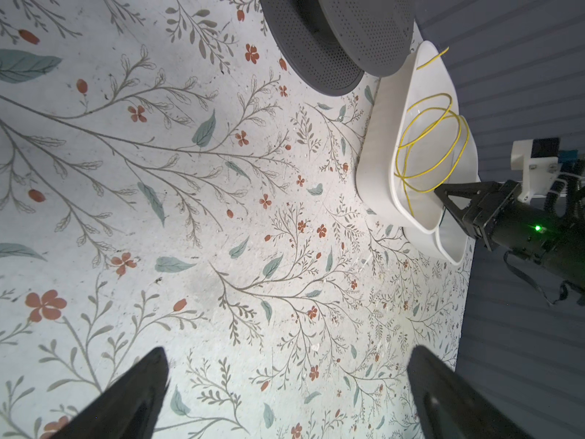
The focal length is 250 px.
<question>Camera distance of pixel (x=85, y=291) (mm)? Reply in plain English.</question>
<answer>It's roughly 164 millimeters from the lens.</answer>
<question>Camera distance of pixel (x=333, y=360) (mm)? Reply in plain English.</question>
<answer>It's roughly 340 millimeters from the lens.</answer>
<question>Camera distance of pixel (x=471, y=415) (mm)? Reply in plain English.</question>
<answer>It's roughly 65 millimeters from the lens.</answer>
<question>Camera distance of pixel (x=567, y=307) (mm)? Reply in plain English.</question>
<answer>It's roughly 630 millimeters from the lens.</answer>
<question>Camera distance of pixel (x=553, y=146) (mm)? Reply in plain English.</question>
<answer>It's roughly 319 millimeters from the lens.</answer>
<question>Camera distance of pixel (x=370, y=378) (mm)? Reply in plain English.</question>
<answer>It's roughly 402 millimeters from the lens.</answer>
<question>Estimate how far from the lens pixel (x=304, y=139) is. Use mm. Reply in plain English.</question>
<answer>291 millimeters, roughly.</answer>
